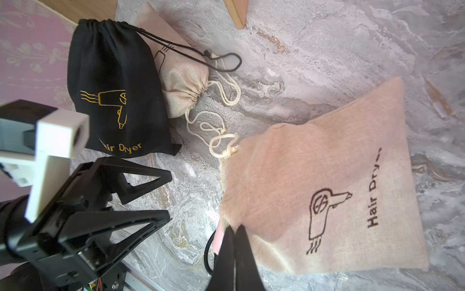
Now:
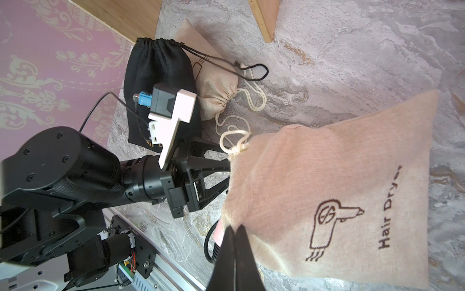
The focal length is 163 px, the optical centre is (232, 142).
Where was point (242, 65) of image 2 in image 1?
[213, 55]
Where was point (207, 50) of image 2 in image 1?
[172, 37]
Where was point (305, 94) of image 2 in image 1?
[281, 85]
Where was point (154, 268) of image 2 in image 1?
[125, 288]
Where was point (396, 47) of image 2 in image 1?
[370, 32]
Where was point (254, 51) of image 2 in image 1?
[225, 39]
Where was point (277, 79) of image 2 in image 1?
[251, 70]
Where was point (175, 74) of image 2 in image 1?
[130, 63]
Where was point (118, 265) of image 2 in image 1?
[83, 288]
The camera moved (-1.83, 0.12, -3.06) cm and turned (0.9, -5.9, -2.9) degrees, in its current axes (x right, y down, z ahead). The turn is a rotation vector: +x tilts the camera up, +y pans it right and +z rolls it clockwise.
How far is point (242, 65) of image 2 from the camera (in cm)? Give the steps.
Match in image 1: (213, 55)
Lens distortion: small, but non-square pixels can throw off triangulation
Depth by eye: about 35.1 cm
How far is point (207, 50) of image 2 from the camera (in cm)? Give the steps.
Match in image 1: (172, 37)
Lens distortion: small, but non-square pixels can throw off triangulation
Depth by eye: about 33.8 cm
